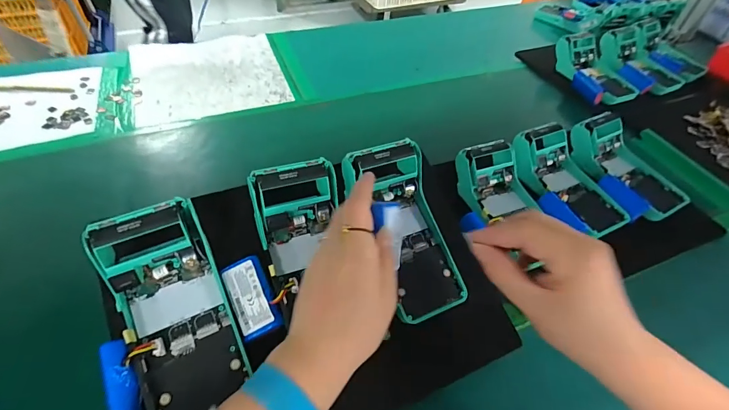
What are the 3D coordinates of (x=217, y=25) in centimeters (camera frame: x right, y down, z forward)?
(-94.9, -115.6, 236.8)

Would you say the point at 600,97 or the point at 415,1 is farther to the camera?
the point at 415,1

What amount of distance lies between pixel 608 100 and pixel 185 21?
1.574 metres

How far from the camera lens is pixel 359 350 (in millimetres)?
254

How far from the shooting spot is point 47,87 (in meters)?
0.641

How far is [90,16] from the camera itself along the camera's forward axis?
1.886 metres

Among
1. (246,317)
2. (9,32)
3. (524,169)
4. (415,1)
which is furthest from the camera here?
(415,1)

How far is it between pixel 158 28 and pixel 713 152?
1659mm

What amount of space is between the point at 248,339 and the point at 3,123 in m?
0.597

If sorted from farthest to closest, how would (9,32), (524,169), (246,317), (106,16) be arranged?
(106,16), (9,32), (524,169), (246,317)

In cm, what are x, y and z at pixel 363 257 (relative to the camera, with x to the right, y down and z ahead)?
(-0.1, 3.7, 25.8)

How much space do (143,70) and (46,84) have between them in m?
0.154

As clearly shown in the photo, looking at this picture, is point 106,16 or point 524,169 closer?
point 524,169

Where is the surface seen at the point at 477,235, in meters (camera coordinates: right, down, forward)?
(0.083, 0.022, 0.270)

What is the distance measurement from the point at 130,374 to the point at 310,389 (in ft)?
0.466

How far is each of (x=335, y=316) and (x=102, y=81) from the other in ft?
2.279

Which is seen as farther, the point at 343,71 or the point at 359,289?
the point at 343,71

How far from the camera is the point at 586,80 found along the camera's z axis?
27.34 inches

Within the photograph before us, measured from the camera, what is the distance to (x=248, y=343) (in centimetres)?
30.6

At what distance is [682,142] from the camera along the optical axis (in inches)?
25.26

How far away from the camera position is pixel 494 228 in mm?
265

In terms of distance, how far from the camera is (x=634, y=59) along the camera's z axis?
792mm

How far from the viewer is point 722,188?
56.7cm
